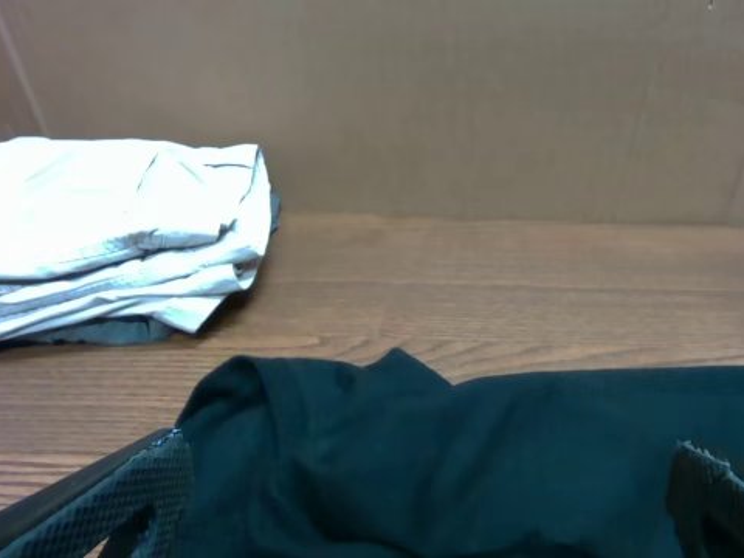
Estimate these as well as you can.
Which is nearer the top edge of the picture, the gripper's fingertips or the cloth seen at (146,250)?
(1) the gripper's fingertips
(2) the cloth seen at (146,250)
2
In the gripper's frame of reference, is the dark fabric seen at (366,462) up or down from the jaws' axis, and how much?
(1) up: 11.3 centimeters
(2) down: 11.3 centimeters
2
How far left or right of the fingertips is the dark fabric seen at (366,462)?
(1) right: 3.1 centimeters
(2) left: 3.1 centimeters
2
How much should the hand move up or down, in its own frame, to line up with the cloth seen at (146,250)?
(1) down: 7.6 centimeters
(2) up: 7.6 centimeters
1
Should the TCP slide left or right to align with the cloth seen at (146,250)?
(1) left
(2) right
1
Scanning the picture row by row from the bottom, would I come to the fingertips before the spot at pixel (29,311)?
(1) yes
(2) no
1
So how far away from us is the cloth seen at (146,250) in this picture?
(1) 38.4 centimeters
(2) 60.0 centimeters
1
